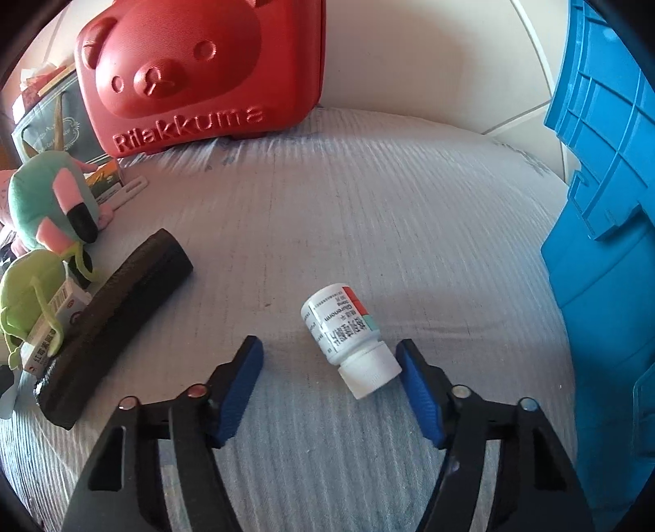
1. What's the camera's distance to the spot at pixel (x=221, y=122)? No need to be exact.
8 inches
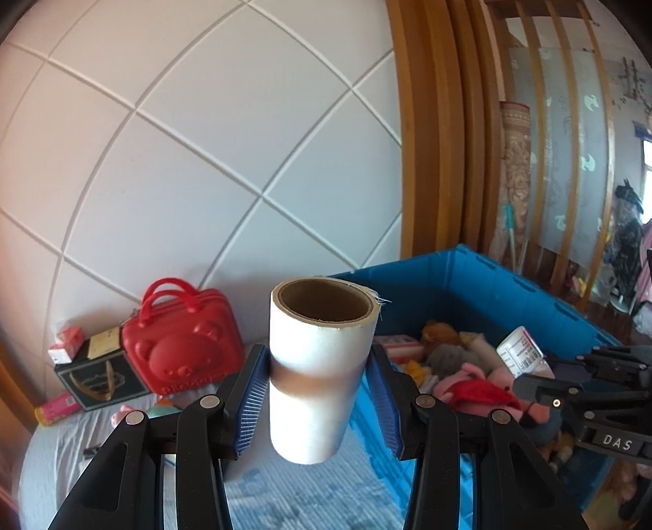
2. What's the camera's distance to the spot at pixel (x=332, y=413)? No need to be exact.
4 inches
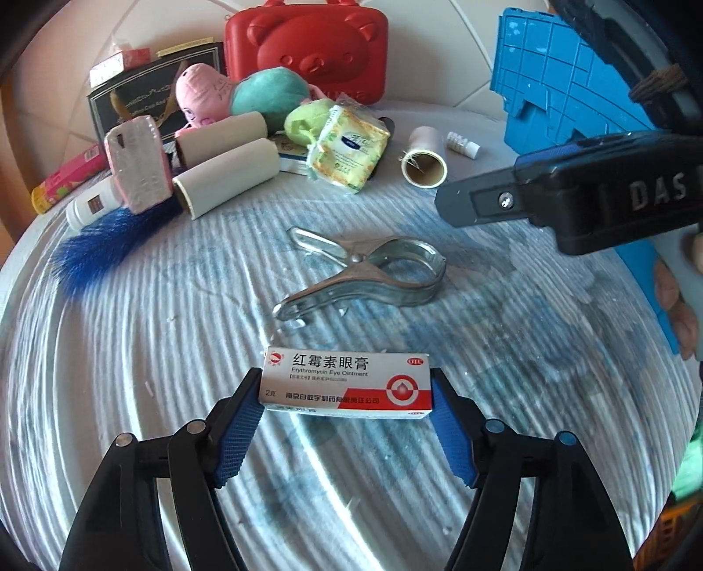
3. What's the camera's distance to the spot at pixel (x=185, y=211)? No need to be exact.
9 inches
